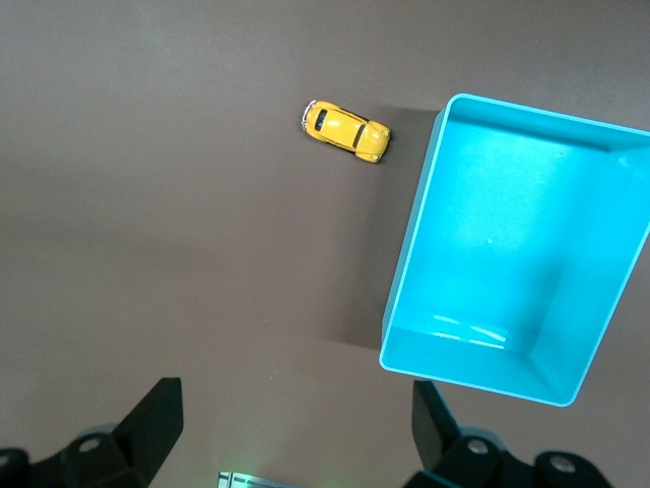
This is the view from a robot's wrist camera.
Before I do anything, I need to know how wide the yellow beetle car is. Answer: 0.045 meters
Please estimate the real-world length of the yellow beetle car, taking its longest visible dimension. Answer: 0.109 meters
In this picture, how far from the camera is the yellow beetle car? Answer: 0.473 meters
